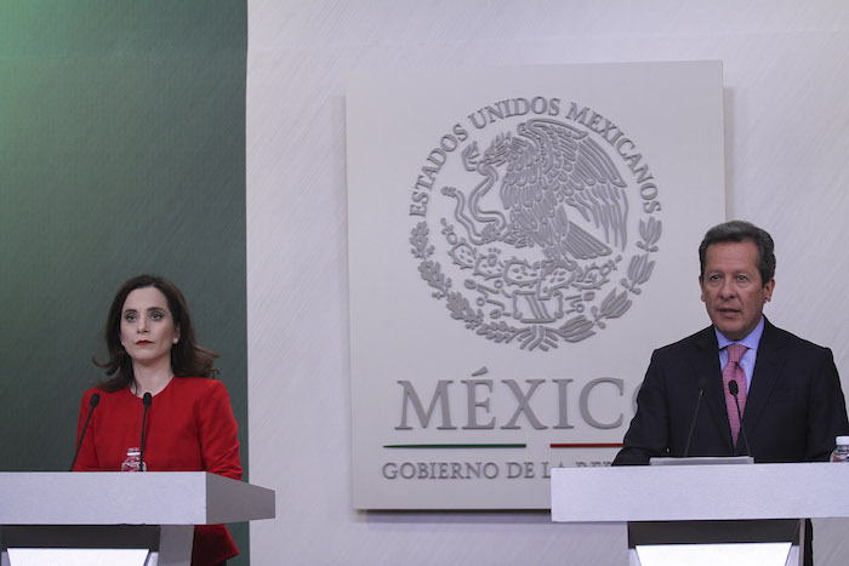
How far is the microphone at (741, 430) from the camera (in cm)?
538.3
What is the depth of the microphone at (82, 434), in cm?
595.1
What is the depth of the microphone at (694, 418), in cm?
535.2
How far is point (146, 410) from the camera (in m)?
5.836
